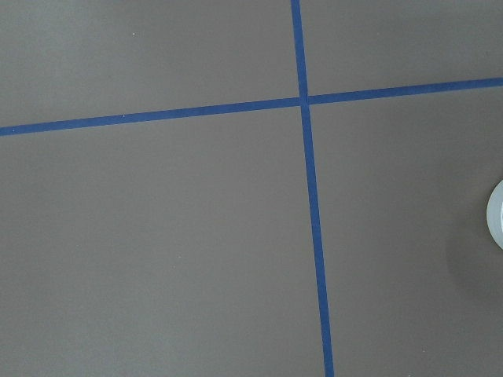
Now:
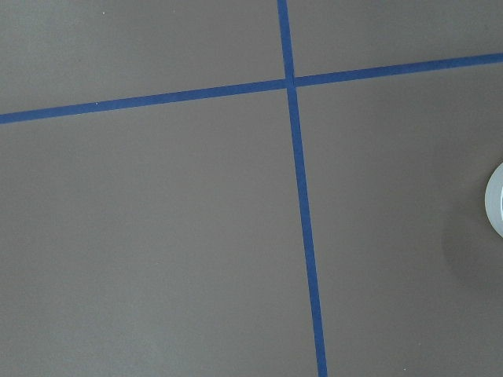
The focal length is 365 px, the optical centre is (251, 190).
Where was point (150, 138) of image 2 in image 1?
[172, 149]
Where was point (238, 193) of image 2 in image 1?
[253, 202]
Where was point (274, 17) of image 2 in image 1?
[290, 40]
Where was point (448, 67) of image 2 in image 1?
[452, 89]
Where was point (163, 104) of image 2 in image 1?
[185, 117]
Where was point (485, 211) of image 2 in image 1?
[486, 224]
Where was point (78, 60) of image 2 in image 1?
[107, 76]
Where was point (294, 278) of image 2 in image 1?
[304, 284]
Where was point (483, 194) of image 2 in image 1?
[485, 208]
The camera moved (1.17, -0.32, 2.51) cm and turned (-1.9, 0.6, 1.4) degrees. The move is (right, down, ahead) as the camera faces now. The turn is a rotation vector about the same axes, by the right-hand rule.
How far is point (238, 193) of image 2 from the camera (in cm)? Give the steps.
Match in image 1: (253, 202)
Lens distortion: small
With the camera's turn undone = (253, 202) rotated by (1.9, -0.6, -1.4) degrees = (249, 190)
Shift in x = 249 − 238 = 11 px
Pixels from centre = 249 − 251 = -2 px
Depth = (focal length × move right − pixels from centre × move ahead) ÷ shift = (365 × 1.17 − (-2) × 2.51) ÷ 11 = (427.05 − (-5.02)) ÷ 11 = 432.07 ÷ 11 = 39.3 cm
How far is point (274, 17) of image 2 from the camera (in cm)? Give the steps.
Match in image 1: (290, 40)
Lens distortion: small
With the camera's turn undone = (290, 40) rotated by (1.9, -0.6, -1.4) degrees = (283, 25)
Shift in x = 283 − 274 = 9 px, too small to triangulate
Depth by eye ≈ 38.1 cm
